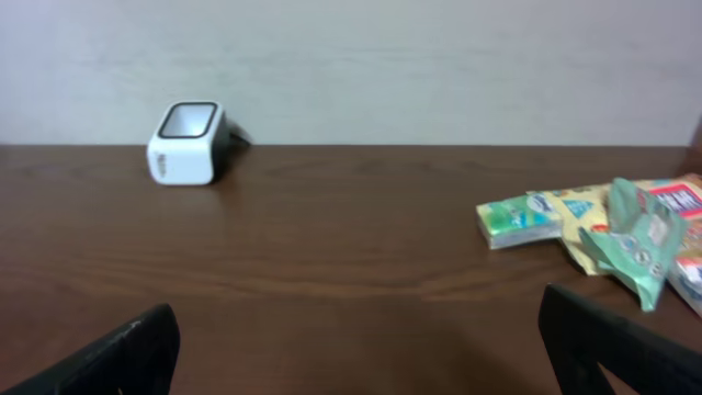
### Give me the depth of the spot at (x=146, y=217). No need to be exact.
~435 mm

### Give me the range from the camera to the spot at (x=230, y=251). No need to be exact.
~380 mm

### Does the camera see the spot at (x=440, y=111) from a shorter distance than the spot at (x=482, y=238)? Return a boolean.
False

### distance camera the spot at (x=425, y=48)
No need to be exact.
~532 mm

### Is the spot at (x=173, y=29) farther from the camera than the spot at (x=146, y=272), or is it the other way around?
The spot at (x=173, y=29)

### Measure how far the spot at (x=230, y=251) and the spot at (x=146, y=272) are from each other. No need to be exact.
~83 mm

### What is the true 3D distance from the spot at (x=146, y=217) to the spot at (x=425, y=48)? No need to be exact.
~450 mm

